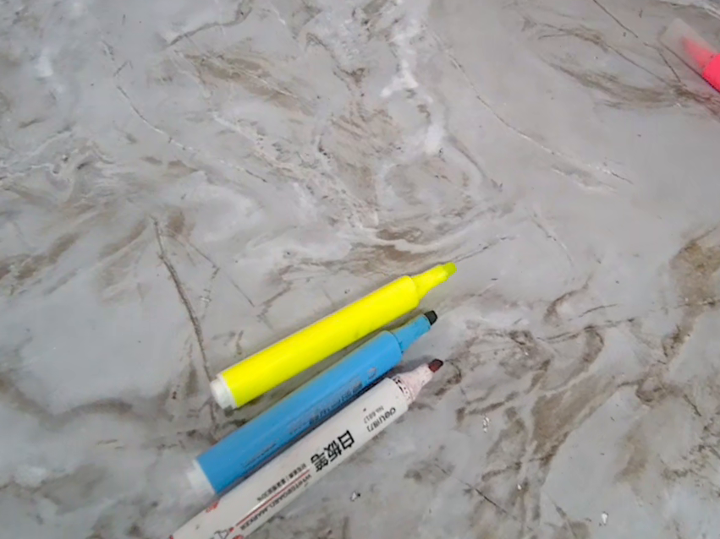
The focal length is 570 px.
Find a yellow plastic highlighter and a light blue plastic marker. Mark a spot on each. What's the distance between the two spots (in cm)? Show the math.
Yellow plastic highlighter: at (316, 342), depth ≈ 24.3 cm
Light blue plastic marker: at (249, 448), depth ≈ 21.8 cm
Gap in the image plane ≈ 4.3 cm
Depth gap = 24.3 - 21.8 = 2.5 cm
Total distance = √(gap in the image plane² + depth gap²) = √(4.3² + 2.5²) = 5.0 cm
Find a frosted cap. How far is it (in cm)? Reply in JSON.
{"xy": [684, 39], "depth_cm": 37.8}
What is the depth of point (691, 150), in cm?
33.9
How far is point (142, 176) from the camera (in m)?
0.285
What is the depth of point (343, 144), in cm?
31.0
